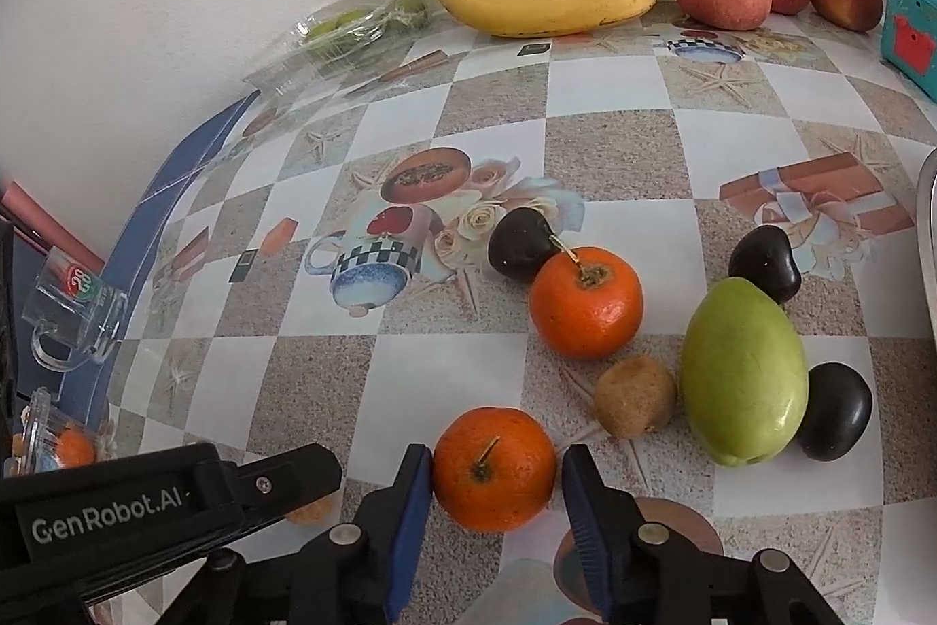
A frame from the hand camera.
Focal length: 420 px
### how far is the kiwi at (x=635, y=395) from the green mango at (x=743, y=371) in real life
around 3.1 centimeters

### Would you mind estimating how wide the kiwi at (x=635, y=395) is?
around 2.6 centimeters

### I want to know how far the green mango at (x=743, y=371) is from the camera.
around 9.0 centimeters

